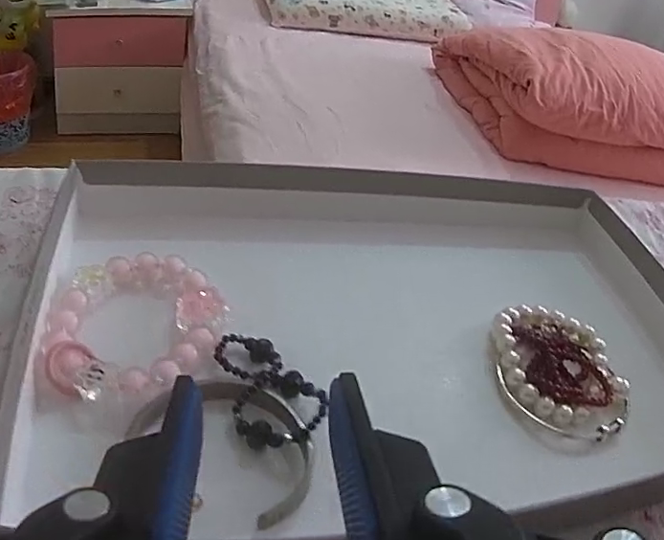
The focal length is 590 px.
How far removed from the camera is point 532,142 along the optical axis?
1175 millimetres

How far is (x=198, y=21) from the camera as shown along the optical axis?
163.5 cm

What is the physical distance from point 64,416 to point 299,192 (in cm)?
17.7

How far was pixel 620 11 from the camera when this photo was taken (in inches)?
94.33

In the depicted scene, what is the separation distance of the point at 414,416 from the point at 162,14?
172.9 cm

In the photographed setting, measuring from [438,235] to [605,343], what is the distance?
0.116 m

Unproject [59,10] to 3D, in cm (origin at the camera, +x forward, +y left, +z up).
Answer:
(154.5, 82.3, 80.4)

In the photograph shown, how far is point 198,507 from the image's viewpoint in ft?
0.608

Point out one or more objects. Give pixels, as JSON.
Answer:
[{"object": "pink bead bracelet", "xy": [128, 325]}, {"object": "metal bangle", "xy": [288, 487]}]

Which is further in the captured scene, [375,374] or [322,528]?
[375,374]

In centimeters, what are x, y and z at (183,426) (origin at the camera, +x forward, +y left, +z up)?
(10.0, 2.6, -2.8)

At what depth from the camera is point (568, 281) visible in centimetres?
33.5

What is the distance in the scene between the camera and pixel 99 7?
1582 mm

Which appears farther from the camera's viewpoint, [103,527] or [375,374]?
[375,374]

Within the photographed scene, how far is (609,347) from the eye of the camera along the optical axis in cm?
29.3

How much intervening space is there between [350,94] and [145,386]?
1196 millimetres

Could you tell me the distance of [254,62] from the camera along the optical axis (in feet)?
4.494

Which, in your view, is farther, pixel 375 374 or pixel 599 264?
pixel 599 264
